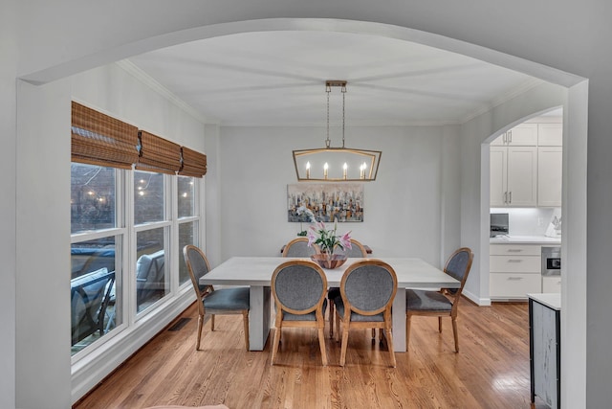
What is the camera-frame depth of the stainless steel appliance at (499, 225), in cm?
543.8
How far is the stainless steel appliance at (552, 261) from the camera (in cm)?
495.7
